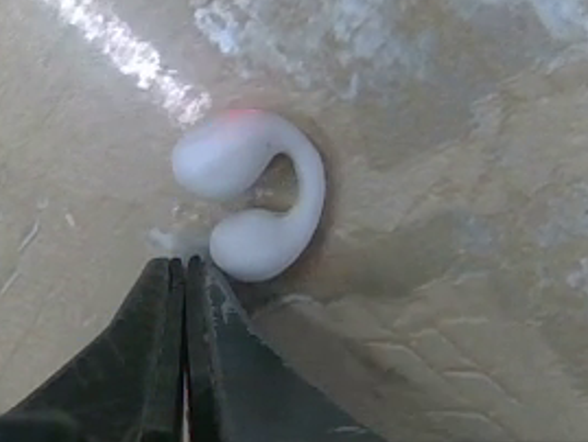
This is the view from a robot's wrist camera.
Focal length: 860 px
- Compute the depth of point (73,189) in camera coordinates. No need to be exact. Reply in plain English.
- The camera sees point (73,189) at a depth of 16 centimeters.
- Find the distance between point (287,263) and the camera. No need to be exact. Reply in plain English.
- From where the picture was taken, point (287,263) is about 15 centimeters away.
- Checking: how far is point (497,344) from my camera right now? No need to be exact. Reply in plain English.
- From the look of it, point (497,344) is 14 centimeters from the camera.
